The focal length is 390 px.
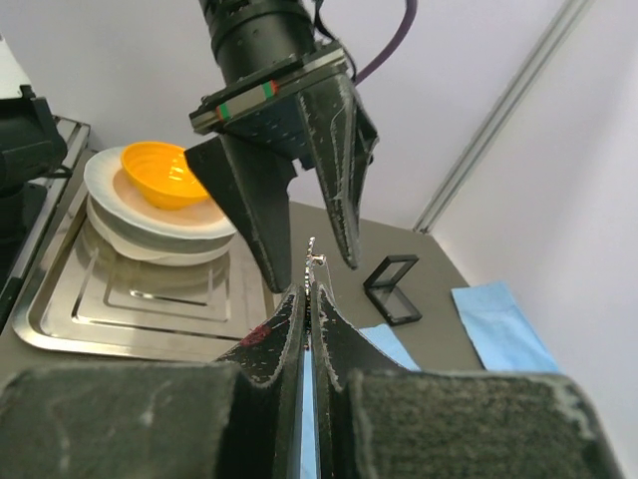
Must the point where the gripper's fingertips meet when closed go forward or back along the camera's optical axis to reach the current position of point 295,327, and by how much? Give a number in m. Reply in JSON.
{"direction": "back", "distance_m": 0.046}

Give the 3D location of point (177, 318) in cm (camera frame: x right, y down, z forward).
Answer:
(-14.9, 8.0, 41.3)

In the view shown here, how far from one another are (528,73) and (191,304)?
0.744 metres

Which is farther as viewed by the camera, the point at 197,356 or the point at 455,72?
the point at 455,72

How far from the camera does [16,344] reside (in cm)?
32.1

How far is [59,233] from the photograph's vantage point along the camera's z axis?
0.424 meters

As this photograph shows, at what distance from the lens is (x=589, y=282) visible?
0.600 meters

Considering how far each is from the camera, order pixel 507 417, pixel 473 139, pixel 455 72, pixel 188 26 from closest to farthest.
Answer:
pixel 507 417
pixel 188 26
pixel 455 72
pixel 473 139

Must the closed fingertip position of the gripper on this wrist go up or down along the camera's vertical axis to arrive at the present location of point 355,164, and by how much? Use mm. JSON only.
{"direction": "up", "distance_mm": 65}

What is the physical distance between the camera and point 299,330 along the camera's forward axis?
0.333 feet

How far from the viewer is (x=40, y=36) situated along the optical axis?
54.4cm

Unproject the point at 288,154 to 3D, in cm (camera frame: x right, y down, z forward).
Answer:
(-1.9, -5.4, 24.0)

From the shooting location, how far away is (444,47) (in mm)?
693

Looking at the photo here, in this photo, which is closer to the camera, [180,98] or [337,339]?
[337,339]

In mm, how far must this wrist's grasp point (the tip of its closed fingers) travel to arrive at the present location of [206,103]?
105

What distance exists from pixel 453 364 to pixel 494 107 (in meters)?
0.539

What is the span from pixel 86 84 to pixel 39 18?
93 mm

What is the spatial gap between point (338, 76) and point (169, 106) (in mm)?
558

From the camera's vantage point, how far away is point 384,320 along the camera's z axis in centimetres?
56.6

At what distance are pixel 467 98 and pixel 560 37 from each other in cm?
18.8

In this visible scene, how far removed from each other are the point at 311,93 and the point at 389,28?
0.576 meters

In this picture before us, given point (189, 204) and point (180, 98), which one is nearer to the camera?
point (189, 204)

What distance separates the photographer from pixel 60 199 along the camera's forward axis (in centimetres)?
48.1

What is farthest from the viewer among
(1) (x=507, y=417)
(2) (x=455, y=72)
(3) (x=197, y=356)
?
(2) (x=455, y=72)

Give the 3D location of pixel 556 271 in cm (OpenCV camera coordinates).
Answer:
(39.8, 4.9, 64.8)

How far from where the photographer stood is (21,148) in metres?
0.321

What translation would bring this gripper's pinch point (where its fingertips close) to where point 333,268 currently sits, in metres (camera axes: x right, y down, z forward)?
(0.027, 0.021, 0.466)
